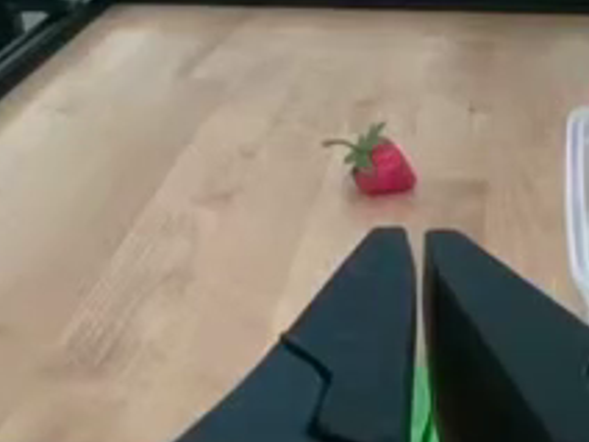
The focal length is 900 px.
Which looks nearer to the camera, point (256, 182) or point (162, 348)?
point (162, 348)

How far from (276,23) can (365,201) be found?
11.41 inches

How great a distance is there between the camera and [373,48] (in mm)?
685

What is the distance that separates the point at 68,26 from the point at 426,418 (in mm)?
518

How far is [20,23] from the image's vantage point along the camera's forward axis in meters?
0.77

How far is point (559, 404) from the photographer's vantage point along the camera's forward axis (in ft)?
0.22

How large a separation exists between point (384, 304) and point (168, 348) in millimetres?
337

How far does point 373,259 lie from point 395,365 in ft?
0.08

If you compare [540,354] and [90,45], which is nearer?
[540,354]

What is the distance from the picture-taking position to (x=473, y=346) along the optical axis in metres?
0.08

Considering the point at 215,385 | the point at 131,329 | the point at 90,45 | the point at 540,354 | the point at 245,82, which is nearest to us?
the point at 540,354

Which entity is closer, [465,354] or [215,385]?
[465,354]

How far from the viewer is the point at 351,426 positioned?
0.211ft

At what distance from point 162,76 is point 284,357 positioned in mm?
613

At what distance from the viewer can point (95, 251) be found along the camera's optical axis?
0.48 meters

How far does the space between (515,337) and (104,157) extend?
1.681 feet

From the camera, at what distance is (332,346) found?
0.252 ft

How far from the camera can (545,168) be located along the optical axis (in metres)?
0.52

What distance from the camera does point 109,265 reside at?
18.50 inches

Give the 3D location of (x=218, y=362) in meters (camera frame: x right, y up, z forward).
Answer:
(-0.033, -0.060, 0.403)

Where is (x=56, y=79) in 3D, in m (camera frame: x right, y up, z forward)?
(-0.178, 0.107, 0.676)

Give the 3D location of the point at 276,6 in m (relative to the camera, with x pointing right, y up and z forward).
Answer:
(-0.016, 0.188, 0.776)

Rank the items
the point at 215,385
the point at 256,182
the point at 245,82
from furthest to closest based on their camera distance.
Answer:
the point at 245,82 → the point at 256,182 → the point at 215,385
